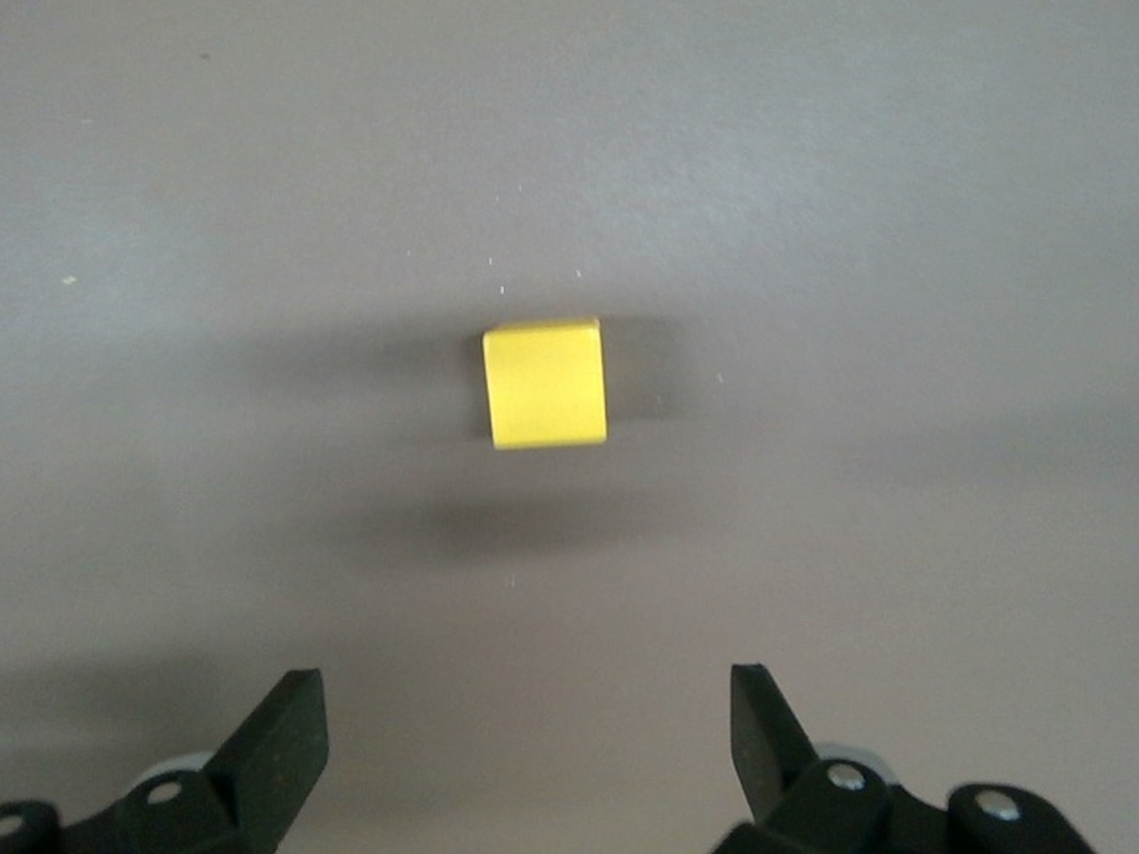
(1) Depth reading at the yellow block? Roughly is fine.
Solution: Approx. 30 cm
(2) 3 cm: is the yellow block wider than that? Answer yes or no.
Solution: Yes
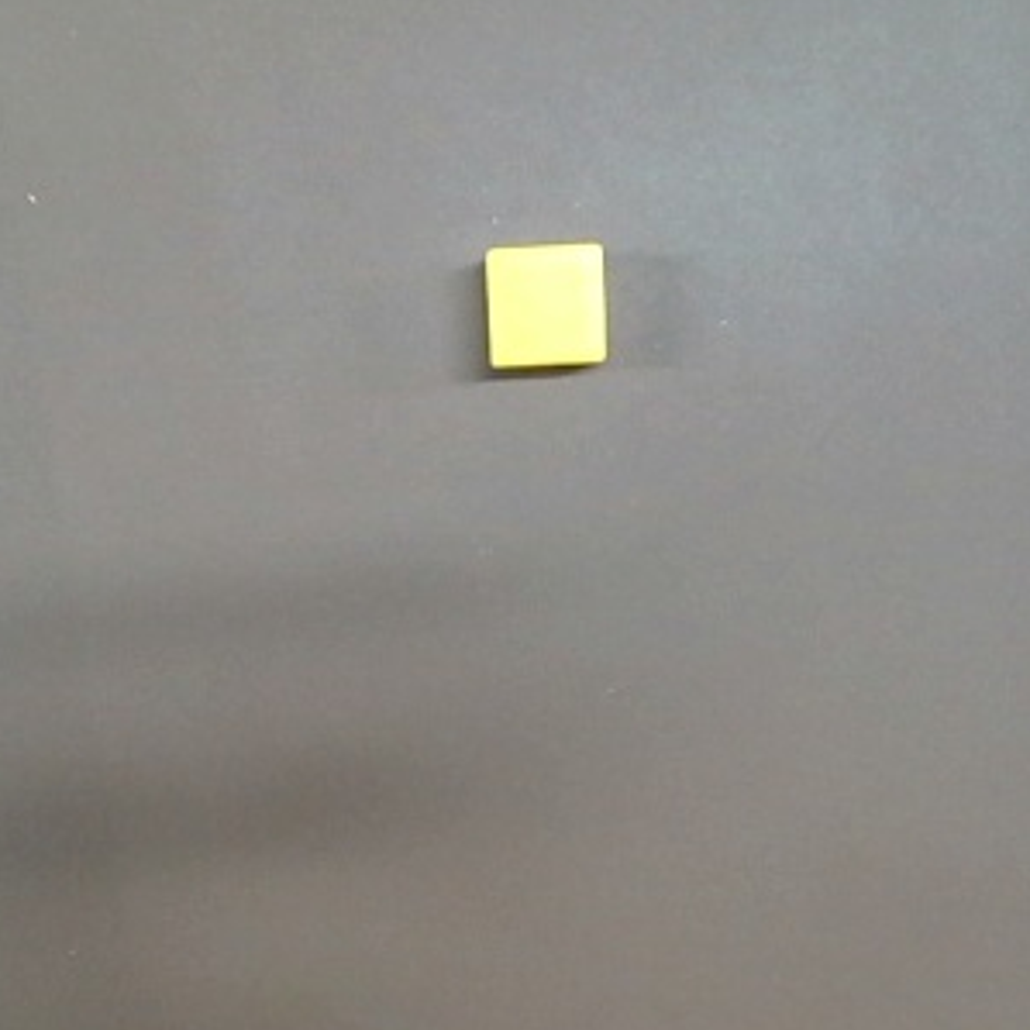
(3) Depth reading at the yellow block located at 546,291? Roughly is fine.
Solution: Approx. 58 cm
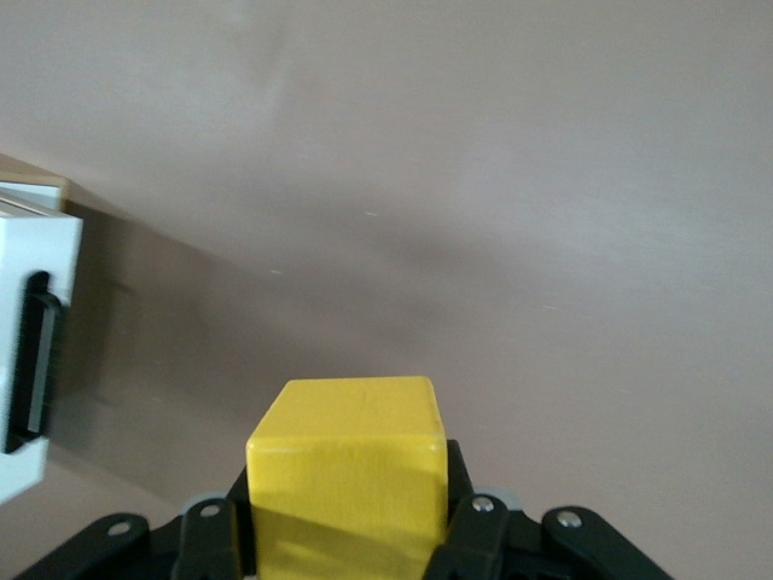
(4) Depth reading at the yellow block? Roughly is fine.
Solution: Approx. 11 cm
